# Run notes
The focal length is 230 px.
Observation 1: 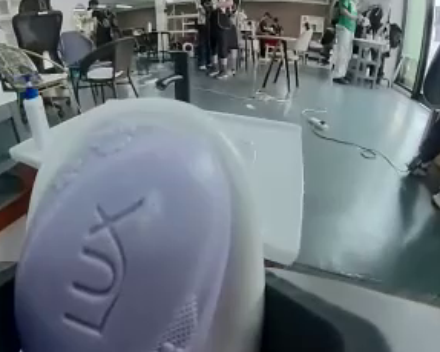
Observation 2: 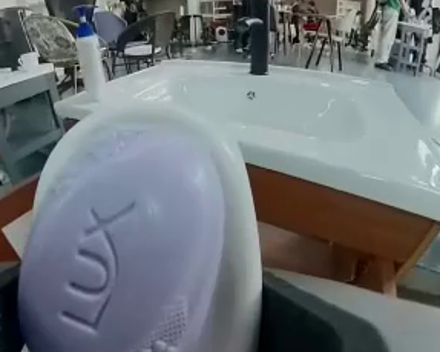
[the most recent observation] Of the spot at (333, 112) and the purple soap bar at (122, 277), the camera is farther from the spot at (333, 112).
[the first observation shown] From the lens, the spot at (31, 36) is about 1.3 meters away.
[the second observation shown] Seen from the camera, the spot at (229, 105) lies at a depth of 0.5 meters.
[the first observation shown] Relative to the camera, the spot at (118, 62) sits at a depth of 1.5 meters.
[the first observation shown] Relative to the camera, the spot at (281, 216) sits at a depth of 0.3 meters.
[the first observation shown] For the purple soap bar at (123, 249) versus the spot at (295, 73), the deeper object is the spot at (295, 73).
